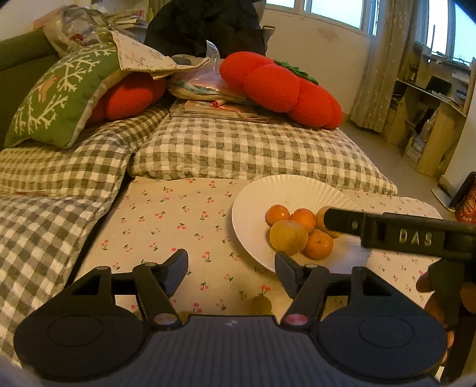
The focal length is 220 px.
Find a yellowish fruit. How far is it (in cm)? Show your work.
Position in the image: (288, 237)
Endpoints: (269, 231), (307, 242)
Size in pixels = √((307 − 269)² + (242 − 231)²) = 40 px
Actual size ≈ 5.0 cm
Depth = focal length × actual size ÷ size in pixels = 220 × 5.0 ÷ 40 = 27.5 cm
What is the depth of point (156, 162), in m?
0.39
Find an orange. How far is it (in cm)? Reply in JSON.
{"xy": [318, 249], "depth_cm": 26.4}
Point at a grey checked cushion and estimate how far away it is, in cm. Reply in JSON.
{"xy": [182, 148], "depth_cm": 39.6}
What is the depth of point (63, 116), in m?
0.31
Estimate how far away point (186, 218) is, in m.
0.34
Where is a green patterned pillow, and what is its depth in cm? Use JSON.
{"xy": [55, 110], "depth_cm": 30.5}
